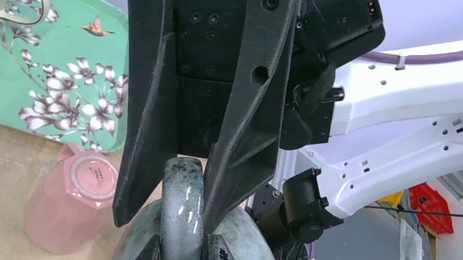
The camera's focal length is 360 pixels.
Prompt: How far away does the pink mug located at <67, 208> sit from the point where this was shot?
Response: 320 millimeters

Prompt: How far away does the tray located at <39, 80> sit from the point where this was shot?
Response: 467 millimeters

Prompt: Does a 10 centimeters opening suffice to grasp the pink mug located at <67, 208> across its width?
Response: yes

